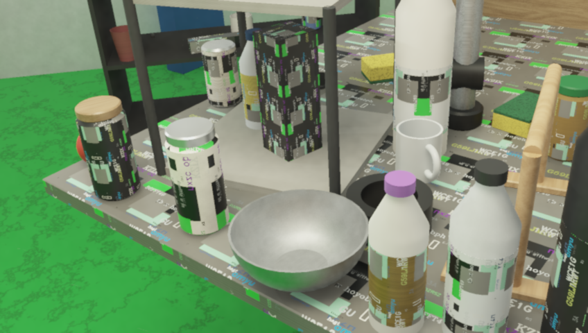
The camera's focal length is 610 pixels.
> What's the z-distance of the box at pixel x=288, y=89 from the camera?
92.8 centimeters from the camera.
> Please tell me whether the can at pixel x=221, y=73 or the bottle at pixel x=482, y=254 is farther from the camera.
The can, I'd say.
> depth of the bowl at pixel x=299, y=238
It's 81.1 centimeters away.
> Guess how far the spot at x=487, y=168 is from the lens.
Its depth is about 56.1 centimeters.
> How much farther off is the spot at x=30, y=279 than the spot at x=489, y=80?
61.6 centimeters farther.
